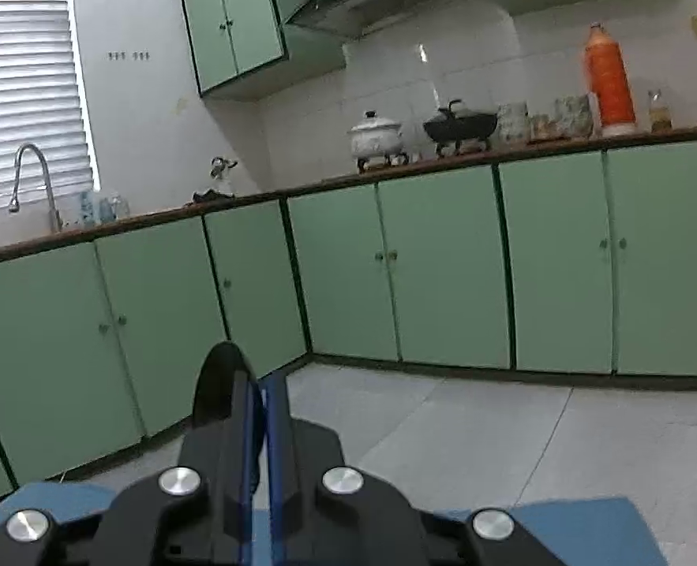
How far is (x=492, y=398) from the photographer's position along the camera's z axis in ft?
5.075

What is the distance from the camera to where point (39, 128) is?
1.641 metres

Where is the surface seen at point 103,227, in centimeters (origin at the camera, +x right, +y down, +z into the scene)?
(-75.5, -17.3, 136.5)

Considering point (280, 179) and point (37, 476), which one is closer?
point (37, 476)

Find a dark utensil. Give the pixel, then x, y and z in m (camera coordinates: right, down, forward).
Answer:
[218, 383], at (-0.030, 0.024, 0.108)

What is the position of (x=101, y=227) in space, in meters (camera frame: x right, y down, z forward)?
(-0.761, -0.173, 1.361)

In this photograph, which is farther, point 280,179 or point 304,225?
point 280,179

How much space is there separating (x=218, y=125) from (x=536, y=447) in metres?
2.116

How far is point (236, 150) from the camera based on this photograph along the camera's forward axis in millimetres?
2494

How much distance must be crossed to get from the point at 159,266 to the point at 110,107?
3.086ft

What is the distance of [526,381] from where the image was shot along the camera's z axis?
1.587 metres

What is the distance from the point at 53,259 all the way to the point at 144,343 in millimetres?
417

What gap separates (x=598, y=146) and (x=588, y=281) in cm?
40.1

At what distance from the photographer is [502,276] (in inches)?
61.09

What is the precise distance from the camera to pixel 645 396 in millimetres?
1305

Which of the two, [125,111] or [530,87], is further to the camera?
[125,111]

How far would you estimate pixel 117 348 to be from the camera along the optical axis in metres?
1.398

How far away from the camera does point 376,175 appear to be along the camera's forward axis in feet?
5.664
